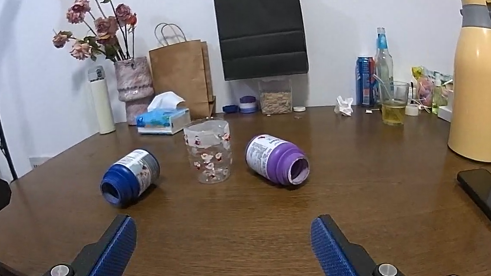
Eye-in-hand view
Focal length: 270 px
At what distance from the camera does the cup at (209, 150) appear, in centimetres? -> Approximately 38.8 cm.
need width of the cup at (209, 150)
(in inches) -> Approximately 2.6 in.
